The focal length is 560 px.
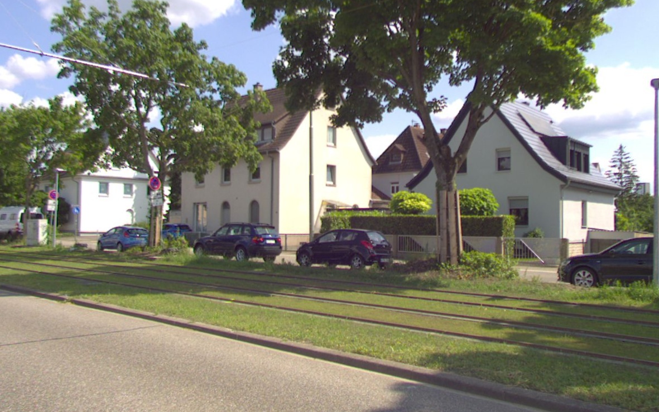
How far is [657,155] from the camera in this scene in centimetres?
1178

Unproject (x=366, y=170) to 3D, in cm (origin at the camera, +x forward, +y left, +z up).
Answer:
(4562, -311, 282)

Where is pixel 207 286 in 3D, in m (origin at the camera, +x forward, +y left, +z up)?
(14.31, 3.11, -2.00)

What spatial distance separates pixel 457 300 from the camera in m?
11.8

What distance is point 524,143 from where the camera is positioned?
95.0ft

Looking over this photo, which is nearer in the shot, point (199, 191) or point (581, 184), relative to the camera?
point (581, 184)

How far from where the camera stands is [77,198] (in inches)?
2346

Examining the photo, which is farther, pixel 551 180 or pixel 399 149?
pixel 399 149

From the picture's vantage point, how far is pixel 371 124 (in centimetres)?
2078

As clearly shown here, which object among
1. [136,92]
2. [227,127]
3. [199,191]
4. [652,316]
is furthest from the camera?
[199,191]

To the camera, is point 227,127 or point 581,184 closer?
point 227,127

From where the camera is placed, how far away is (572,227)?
28.9m

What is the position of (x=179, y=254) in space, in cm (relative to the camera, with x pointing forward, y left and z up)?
(2459, 656, -208)

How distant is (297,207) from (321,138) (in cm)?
571

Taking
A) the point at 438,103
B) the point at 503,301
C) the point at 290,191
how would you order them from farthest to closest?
the point at 290,191 > the point at 438,103 > the point at 503,301

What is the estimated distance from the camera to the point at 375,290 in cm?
1356

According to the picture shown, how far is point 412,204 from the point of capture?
28.4 m

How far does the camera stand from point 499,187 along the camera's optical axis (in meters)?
30.0

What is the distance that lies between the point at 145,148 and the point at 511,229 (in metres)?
17.5

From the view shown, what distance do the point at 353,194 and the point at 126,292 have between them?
3229 centimetres

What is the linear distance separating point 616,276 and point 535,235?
46.7 feet

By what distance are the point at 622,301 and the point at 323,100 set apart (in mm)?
13216

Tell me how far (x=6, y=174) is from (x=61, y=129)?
8.81 meters
